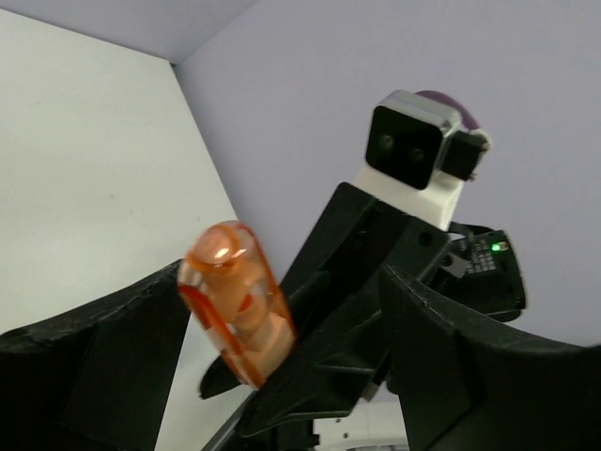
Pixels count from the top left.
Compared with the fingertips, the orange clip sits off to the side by 0.4 inches left.
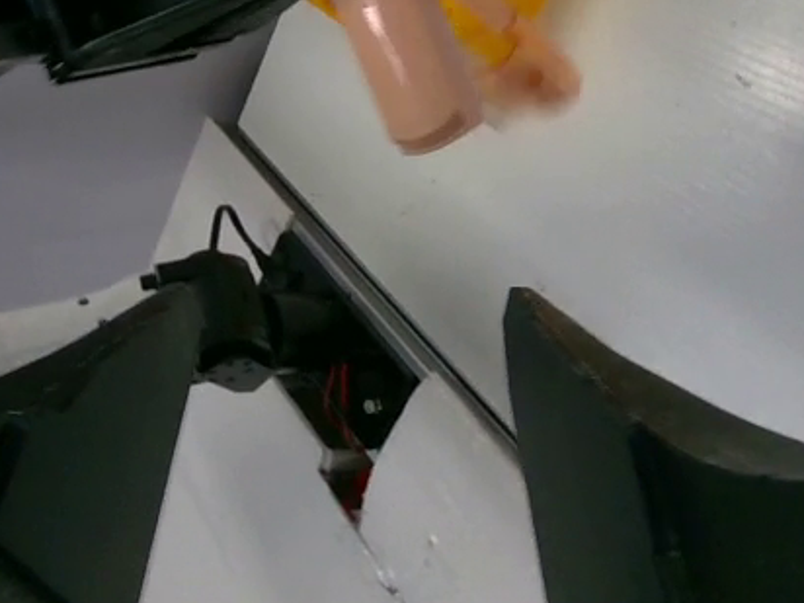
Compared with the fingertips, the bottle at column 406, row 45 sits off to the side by 0.4 inches right.
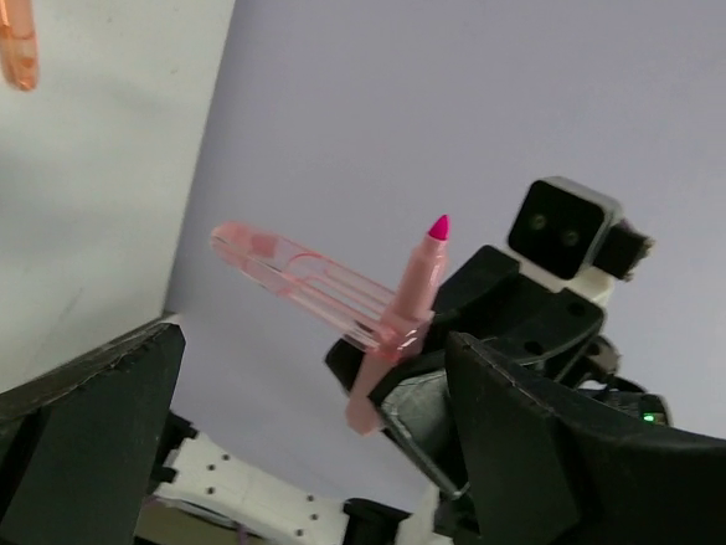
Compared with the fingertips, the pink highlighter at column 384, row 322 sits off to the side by 0.9 inches right.
